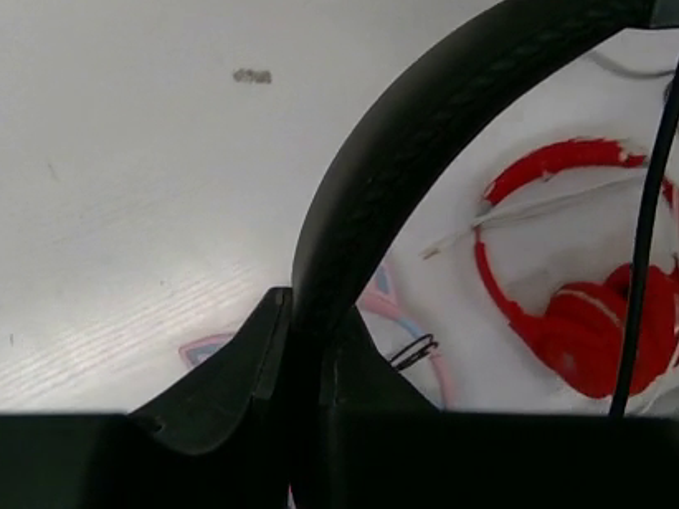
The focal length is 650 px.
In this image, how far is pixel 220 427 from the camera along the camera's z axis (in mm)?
72

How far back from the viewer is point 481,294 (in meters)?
0.535

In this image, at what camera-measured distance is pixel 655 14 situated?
98 millimetres

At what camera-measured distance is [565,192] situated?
54.6 cm

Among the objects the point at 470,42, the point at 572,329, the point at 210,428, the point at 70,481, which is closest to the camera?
the point at 70,481

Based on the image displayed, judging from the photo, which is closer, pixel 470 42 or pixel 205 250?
pixel 470 42

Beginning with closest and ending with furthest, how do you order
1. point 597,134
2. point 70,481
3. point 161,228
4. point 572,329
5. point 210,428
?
point 70,481, point 210,428, point 572,329, point 161,228, point 597,134

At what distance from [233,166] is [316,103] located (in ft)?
0.280

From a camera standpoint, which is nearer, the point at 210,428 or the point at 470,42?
the point at 210,428

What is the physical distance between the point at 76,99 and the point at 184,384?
48.0 centimetres

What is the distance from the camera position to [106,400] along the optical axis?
0.499 metres

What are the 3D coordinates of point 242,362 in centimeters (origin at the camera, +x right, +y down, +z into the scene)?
(-1.5, 1.6, 9.8)

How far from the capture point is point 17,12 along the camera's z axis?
507 mm

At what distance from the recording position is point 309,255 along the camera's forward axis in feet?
0.357

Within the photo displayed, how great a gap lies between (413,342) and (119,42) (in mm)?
335

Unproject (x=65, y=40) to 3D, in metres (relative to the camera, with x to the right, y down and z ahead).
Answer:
(-0.219, -0.171, 0.510)

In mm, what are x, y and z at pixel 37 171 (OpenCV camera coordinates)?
(-236, -65, 503)

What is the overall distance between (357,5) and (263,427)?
516 millimetres

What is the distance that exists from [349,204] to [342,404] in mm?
35

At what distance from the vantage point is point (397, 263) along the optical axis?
53.0cm

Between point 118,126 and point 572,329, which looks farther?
point 118,126

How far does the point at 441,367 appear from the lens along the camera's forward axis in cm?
52.9

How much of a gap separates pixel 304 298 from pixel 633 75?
55.0 cm
